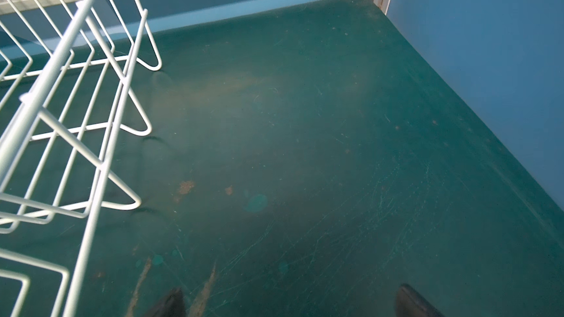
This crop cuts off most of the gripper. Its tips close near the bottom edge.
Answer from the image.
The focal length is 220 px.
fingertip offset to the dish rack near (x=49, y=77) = 0.104 m left; 0.079 m up; 0.045 m forward
